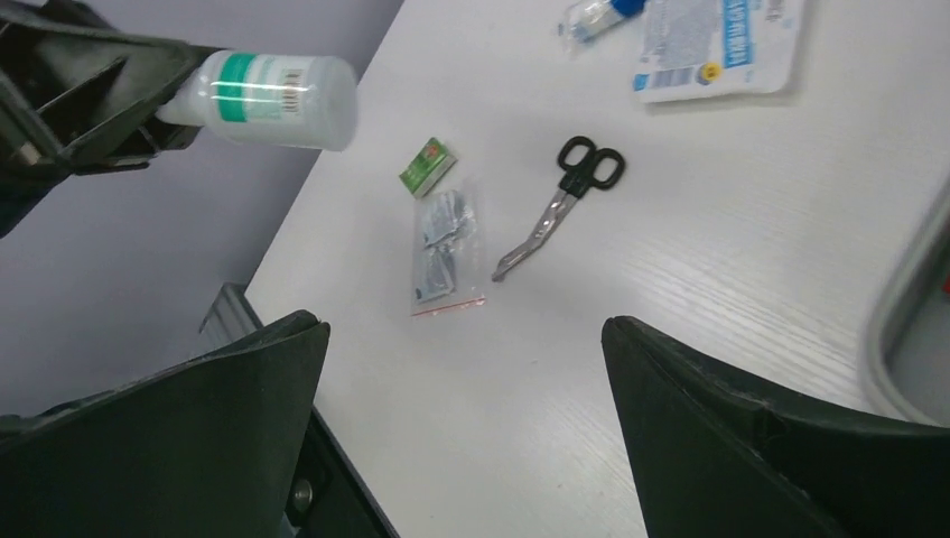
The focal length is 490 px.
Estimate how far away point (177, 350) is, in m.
0.731
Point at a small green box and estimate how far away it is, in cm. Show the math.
Location: (434, 161)
Edges: (408, 189), (445, 147)
Apparent size = sqrt((445 - 408)^2 + (189 - 147)^2) = 56 px
Real size: about 5.8 cm
Distance = focal length * real size / apparent size = 490 * 5.8 / 56 = 50.8 cm
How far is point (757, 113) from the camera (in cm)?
32.8
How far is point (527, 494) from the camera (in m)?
0.354
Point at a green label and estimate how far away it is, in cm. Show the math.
Location: (232, 81)
Edges: (229, 121), (238, 53)
Apparent size = sqrt((238 - 229)^2 + (121 - 53)^2) = 69 px
Real size: about 3.2 cm
Distance = focal length * real size / apparent size = 490 * 3.2 / 69 = 22.7 cm
